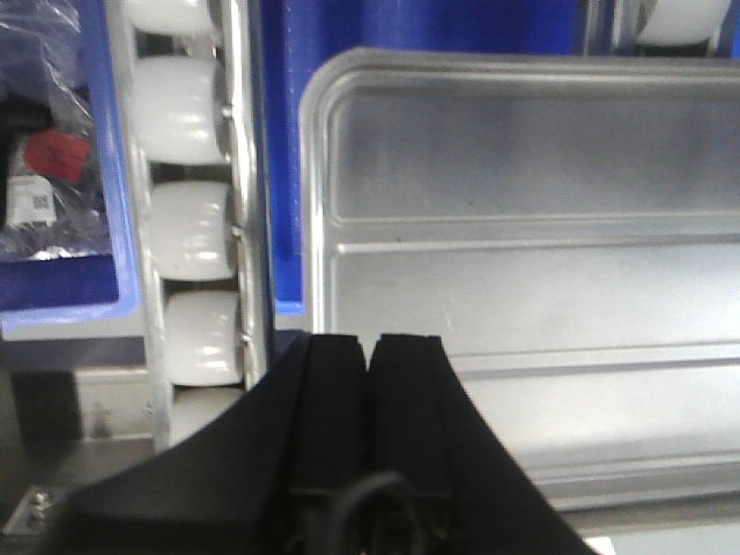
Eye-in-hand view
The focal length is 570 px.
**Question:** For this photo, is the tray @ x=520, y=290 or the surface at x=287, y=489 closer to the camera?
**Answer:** surface at x=287, y=489

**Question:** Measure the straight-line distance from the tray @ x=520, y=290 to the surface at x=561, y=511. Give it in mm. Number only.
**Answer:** 82

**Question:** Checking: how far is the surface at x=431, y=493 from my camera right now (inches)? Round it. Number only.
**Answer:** 3

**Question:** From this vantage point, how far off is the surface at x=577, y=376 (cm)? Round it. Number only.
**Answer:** 19

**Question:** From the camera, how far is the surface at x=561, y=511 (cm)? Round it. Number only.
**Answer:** 20

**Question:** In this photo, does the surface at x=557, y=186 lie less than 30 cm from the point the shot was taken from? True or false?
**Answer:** true

